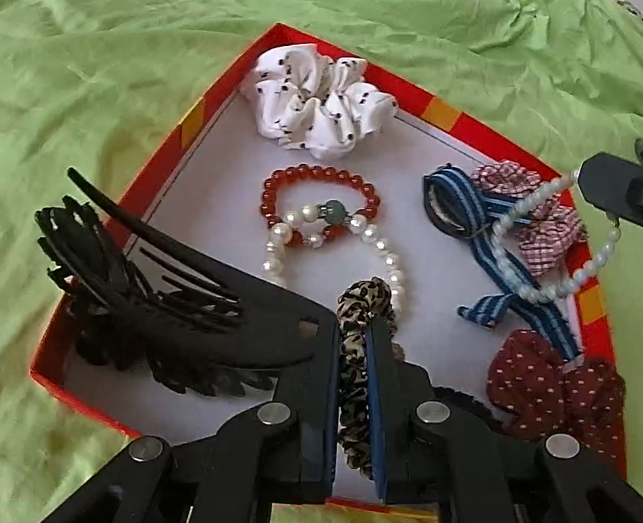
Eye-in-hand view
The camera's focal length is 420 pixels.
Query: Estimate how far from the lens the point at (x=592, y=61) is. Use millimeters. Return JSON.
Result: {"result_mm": 467}
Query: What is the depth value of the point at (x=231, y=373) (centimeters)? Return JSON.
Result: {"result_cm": 15.0}
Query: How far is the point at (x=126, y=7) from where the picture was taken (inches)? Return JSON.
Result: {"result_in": 10.2}
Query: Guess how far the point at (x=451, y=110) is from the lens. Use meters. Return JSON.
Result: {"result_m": 0.287}
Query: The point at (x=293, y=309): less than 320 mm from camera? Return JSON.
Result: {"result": true}
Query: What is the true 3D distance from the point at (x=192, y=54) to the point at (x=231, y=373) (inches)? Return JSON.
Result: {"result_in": 8.5}
